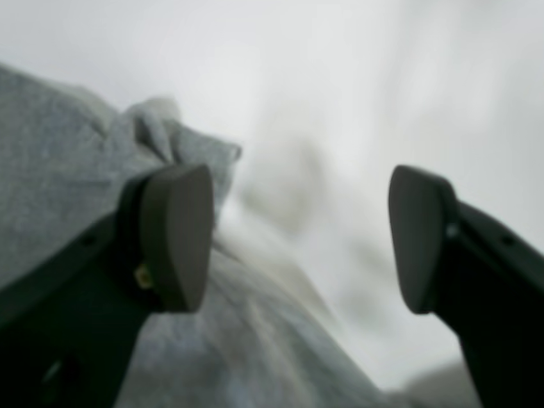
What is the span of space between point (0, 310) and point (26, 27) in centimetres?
21.6

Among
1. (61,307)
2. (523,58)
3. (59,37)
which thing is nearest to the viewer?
(61,307)

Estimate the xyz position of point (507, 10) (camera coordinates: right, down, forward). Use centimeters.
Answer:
(10.5, -8.7, 14.9)

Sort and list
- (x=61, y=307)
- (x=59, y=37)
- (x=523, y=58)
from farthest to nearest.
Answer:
(x=59, y=37), (x=523, y=58), (x=61, y=307)

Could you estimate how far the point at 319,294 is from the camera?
0.516 ft

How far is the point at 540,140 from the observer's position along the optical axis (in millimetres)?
141

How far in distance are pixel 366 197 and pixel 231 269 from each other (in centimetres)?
7.0

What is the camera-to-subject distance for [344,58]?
16.5 cm

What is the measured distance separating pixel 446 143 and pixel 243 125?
0.09 meters

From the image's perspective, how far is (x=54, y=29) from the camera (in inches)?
8.13

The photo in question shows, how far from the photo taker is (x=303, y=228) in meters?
0.16

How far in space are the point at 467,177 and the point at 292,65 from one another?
0.316 feet

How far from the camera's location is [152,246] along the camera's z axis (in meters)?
0.08

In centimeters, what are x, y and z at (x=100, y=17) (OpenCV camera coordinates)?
(-9.3, -10.2, 20.0)

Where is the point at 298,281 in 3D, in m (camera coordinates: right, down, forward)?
(0.012, 0.036, 0.160)

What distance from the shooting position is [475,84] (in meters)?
0.15

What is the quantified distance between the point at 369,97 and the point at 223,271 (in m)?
0.10

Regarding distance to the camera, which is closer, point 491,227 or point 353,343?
point 491,227

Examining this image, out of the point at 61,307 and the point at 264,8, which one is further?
the point at 264,8

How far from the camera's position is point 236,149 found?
174mm

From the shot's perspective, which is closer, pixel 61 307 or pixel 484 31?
pixel 61 307

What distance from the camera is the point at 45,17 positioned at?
0.21m
